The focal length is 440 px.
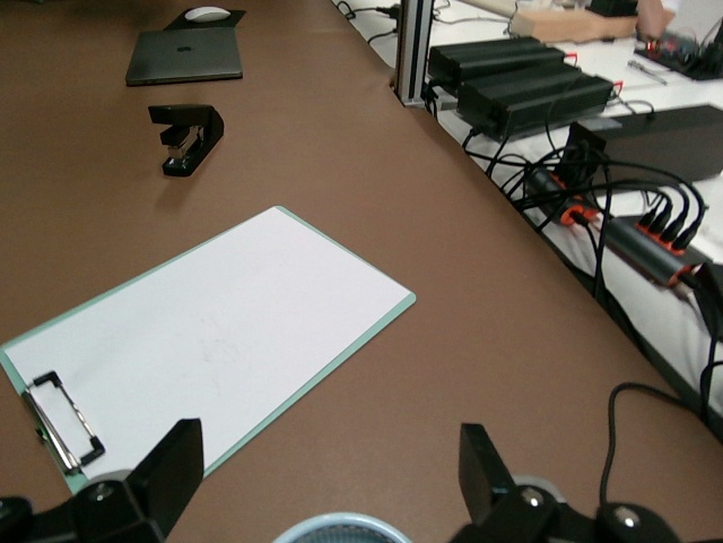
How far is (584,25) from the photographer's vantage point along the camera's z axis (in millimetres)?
1063

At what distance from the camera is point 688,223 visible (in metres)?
0.533

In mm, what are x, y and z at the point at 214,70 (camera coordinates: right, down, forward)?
(-291, -393, 843)

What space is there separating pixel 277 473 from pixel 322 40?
1.004m

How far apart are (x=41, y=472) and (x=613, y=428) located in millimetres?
421

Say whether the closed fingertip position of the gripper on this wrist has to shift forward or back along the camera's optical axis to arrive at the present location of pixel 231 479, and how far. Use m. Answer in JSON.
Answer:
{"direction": "forward", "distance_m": 0.139}

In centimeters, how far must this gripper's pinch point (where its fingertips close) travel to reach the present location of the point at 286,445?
17.8

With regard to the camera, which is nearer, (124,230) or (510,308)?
(510,308)

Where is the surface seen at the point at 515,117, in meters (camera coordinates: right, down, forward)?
(0.233, -0.240, 0.668)

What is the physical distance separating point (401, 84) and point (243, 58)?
1.254 feet

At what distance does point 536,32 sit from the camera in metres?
1.036

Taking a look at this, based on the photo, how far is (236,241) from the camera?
48.7 cm

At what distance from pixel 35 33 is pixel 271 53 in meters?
0.582

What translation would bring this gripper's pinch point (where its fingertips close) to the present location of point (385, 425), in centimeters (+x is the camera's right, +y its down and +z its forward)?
(2.7, 5.7, 17.1)

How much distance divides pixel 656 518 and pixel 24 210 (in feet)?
2.134

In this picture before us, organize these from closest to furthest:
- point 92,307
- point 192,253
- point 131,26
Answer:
point 92,307
point 192,253
point 131,26

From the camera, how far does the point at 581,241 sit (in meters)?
0.518

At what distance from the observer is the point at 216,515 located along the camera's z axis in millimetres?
286

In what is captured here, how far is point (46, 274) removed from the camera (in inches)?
17.50

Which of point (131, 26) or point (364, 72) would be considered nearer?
point (364, 72)

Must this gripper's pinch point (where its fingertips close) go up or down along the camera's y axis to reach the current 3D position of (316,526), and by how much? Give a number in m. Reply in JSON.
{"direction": "down", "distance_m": 0.055}

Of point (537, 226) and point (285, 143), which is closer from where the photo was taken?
point (537, 226)

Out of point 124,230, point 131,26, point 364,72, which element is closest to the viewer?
point 124,230

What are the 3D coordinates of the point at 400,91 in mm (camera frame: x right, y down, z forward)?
(65, -325, 777)

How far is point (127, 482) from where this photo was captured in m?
0.113

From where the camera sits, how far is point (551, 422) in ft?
1.116

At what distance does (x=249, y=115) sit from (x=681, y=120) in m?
0.640
